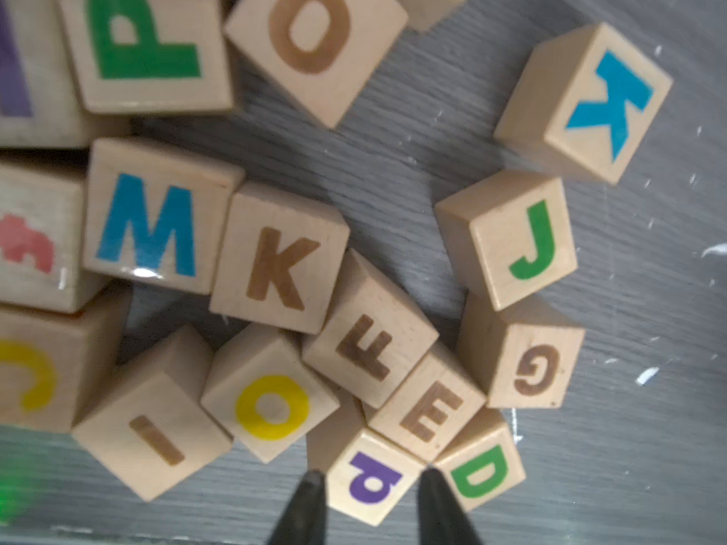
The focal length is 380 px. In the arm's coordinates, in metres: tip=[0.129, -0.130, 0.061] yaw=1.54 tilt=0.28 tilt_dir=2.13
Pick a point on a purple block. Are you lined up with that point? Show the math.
Purple block: pixel (371, 490)
Going straight down, the gripper lands at: (345, 435)
Error right in the image ≈ 0.008 m
Error up in the image ≈ -0.021 m
Image right, in the arm's axes = (cos(yaw), sin(yaw)) = (cos(1.54), sin(1.54)) = (0.031, 1.000)
Image up, in the arm's axes = (-sin(yaw), cos(yaw)) = (-1.000, 0.031)
Move = error right × image right + error up × image up = 0.008 × (0.031, 1.000) + (-0.021) × (-1.000, 0.031) = (0.021, 0.007) m
Target = tip + move = (0.129, -0.130) + (0.021, 0.007) = (0.150, -0.123) m
Distance to move = √(0.021² + 0.007²) = 0.022 m
Lined up (within 0.02 m)? 0.022 ≥ 0.02, so no
